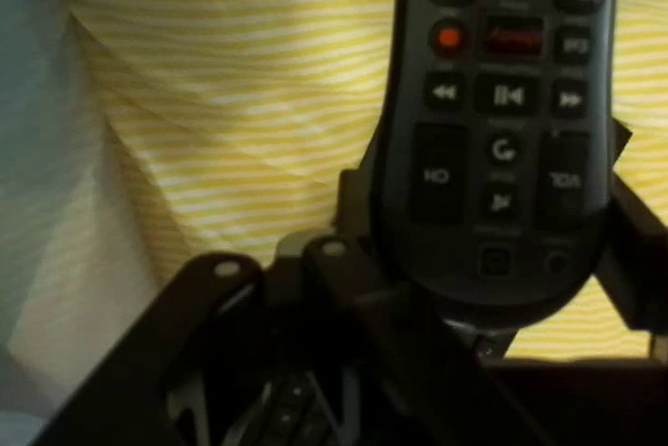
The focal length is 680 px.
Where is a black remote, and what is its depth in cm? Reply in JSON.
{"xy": [495, 158], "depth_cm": 13.7}
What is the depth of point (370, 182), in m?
0.146
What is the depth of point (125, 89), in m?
0.337
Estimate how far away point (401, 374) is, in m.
0.085
